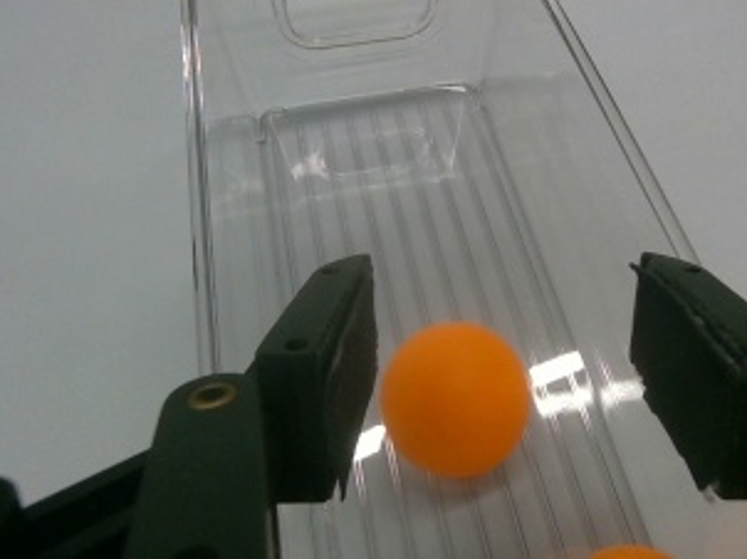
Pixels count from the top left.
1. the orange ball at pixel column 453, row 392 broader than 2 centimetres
yes
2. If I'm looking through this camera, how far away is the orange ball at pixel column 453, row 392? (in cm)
13.4
